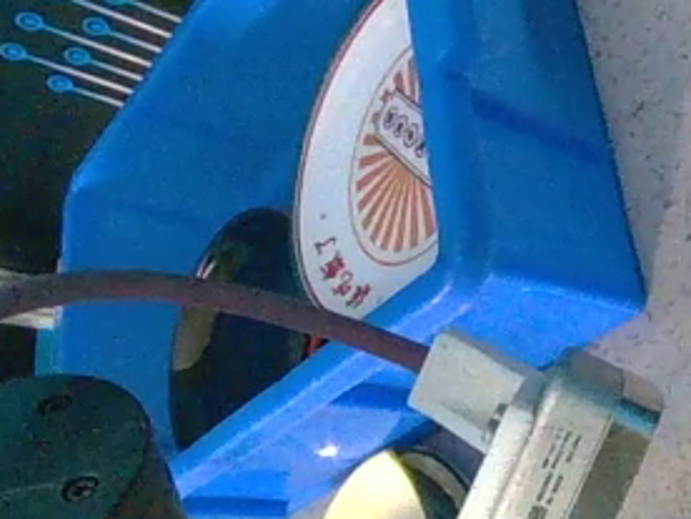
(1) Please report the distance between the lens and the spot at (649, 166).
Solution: around 353 mm
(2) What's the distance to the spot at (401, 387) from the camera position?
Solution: around 369 mm
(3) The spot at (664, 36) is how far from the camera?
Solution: around 360 mm
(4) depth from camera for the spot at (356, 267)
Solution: around 470 mm
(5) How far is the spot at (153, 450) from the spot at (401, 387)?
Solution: around 186 mm
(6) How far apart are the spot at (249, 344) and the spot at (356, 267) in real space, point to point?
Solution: around 101 mm
